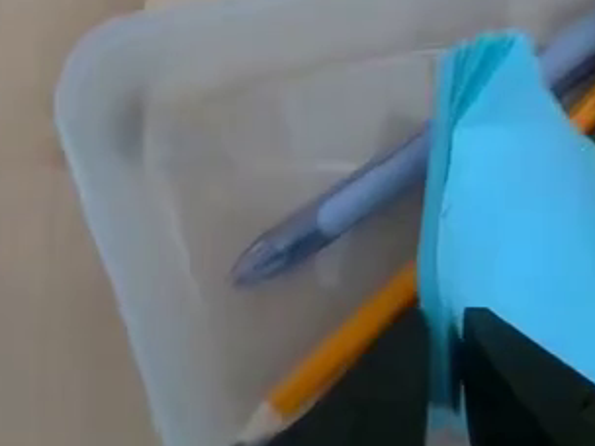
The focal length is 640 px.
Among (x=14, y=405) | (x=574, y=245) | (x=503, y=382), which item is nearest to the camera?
(x=503, y=382)

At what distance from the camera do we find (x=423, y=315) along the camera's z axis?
0.331ft

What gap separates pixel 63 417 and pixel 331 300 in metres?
0.066

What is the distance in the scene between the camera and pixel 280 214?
156 millimetres

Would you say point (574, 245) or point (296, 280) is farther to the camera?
point (296, 280)

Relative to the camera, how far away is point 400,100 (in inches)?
6.40

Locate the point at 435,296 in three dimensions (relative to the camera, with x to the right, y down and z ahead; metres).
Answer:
(0.024, 0.013, 0.108)

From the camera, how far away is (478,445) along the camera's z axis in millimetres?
90

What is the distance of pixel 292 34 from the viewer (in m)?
0.161

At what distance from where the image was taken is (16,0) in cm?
15.4

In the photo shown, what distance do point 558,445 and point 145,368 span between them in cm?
10.8

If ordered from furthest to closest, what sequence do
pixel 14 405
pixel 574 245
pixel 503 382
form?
pixel 14 405 > pixel 574 245 > pixel 503 382

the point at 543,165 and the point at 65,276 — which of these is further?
the point at 65,276

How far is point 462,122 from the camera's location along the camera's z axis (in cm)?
12.5

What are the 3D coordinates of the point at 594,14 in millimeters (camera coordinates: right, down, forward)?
(77, -54, 156)

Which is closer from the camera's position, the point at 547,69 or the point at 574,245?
the point at 574,245

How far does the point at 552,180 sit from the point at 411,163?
35 mm

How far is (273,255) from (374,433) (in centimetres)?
8.8

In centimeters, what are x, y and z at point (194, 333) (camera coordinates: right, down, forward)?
(-2.3, 2.6, 15.2)

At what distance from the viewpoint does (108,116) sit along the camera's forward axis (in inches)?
6.10

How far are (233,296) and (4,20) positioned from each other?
0.268 ft

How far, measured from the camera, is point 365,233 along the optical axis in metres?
0.157
